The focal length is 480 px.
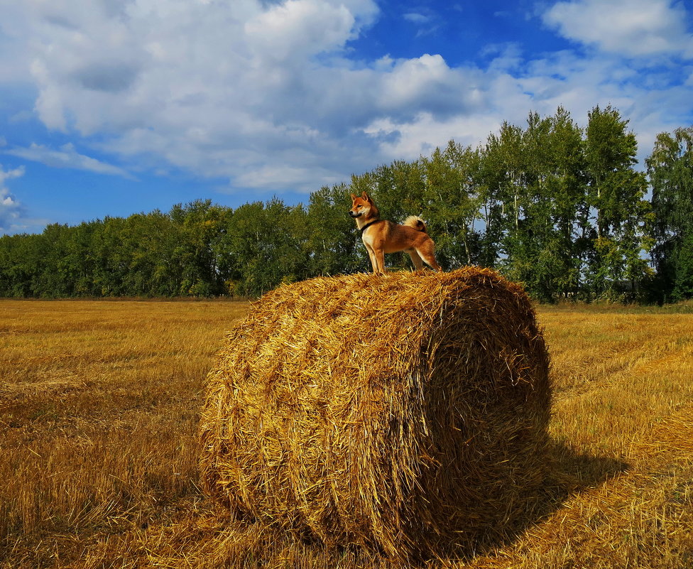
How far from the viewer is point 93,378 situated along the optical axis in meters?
9.41

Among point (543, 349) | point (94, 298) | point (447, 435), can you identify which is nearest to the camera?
point (447, 435)

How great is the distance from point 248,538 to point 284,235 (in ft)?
174

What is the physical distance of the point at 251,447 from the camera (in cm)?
426

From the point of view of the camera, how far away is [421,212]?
44.6 meters

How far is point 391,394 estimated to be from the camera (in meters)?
3.55

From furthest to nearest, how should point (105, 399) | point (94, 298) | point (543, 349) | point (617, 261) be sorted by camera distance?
point (94, 298) → point (617, 261) → point (105, 399) → point (543, 349)

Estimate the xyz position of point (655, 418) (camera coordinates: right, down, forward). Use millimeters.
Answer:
(4447, 1920, 6832)

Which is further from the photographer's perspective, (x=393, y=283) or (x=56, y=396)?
(x=56, y=396)

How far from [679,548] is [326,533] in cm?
275

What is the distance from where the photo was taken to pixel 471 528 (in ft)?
13.1

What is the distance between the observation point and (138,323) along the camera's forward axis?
21547 mm

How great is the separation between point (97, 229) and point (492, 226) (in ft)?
215

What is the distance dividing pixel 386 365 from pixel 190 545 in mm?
2207

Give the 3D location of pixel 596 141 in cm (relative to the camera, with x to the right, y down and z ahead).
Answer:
(1972, -1125, 3744)

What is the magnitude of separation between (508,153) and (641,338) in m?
30.1

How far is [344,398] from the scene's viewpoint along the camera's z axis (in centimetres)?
368

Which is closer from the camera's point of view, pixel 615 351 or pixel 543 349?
pixel 543 349

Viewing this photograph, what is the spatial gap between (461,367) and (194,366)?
319 inches

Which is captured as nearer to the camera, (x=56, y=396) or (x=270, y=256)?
(x=56, y=396)

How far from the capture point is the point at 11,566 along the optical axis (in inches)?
138

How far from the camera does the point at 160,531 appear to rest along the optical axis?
400cm

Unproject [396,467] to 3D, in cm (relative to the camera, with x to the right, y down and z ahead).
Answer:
(37, 133, 347)
